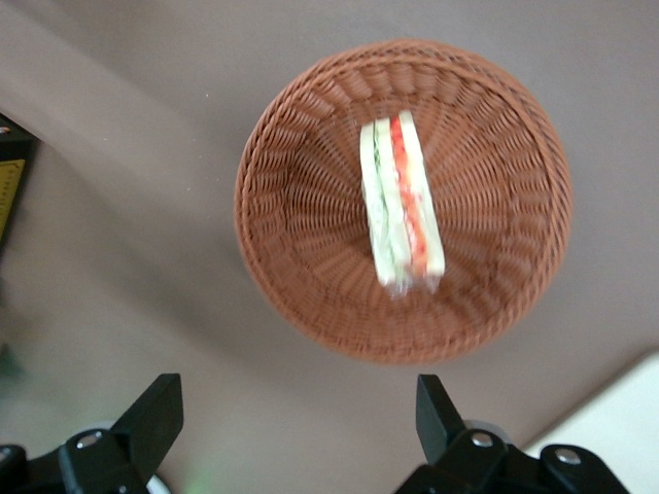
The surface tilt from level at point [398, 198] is 44 deg.
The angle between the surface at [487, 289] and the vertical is 33 deg.
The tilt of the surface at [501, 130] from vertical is 31 deg.
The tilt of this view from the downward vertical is 21 deg.
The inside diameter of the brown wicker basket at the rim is 27.3 cm.
